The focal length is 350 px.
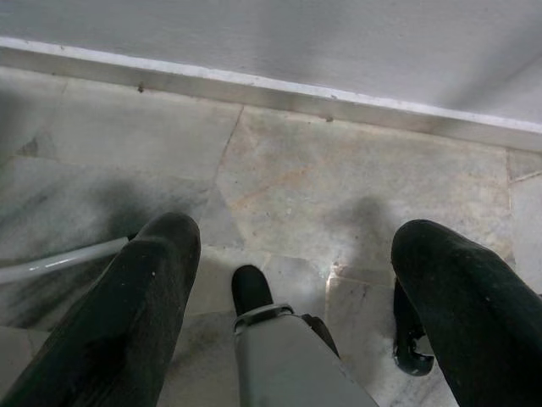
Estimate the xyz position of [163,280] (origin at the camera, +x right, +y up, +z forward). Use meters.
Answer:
(-0.023, -0.016, 0.069)

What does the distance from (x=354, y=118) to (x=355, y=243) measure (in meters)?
0.249

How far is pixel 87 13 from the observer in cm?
49.8

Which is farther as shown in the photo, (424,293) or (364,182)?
(364,182)

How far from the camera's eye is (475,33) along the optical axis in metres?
0.427

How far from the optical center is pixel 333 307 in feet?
2.130

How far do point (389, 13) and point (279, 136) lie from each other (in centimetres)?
31.9

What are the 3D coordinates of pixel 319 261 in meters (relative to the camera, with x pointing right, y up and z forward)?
(0.084, -0.112, 0.660)

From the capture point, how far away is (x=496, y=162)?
709 mm

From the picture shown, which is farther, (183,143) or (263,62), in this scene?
(183,143)

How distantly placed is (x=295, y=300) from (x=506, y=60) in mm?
503

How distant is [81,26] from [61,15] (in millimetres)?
28

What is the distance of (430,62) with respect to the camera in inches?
19.49

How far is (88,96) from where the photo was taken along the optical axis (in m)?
0.682

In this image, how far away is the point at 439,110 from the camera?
62.3 cm

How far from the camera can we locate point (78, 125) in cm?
67.5

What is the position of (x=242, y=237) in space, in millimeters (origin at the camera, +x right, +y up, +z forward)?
(-64, -66, 658)

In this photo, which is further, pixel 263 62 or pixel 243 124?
pixel 243 124

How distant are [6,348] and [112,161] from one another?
38.7 centimetres

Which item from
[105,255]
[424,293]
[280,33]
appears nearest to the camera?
[424,293]

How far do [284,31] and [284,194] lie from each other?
0.298 m

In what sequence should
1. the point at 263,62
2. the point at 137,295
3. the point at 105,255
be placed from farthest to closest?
1. the point at 105,255
2. the point at 263,62
3. the point at 137,295

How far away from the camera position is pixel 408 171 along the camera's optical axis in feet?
2.278
